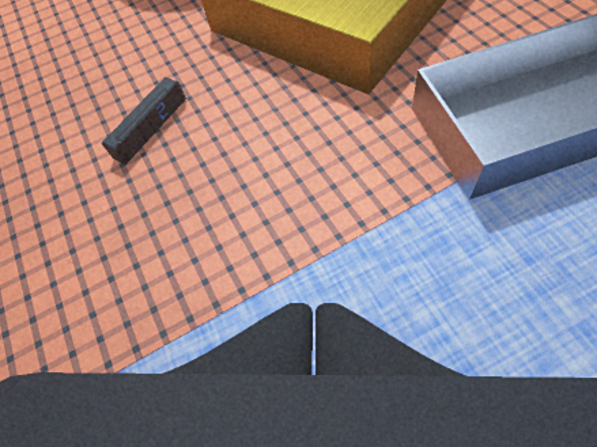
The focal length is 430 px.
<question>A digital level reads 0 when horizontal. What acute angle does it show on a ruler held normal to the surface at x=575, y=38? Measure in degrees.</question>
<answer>0 deg</answer>
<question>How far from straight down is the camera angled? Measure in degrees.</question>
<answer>31 deg</answer>
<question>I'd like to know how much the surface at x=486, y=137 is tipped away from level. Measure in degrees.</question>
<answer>0 deg</answer>
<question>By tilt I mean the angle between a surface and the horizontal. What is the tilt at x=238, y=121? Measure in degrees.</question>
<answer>0 deg</answer>
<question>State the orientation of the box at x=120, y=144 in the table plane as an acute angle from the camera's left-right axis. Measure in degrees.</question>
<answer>59 deg</answer>
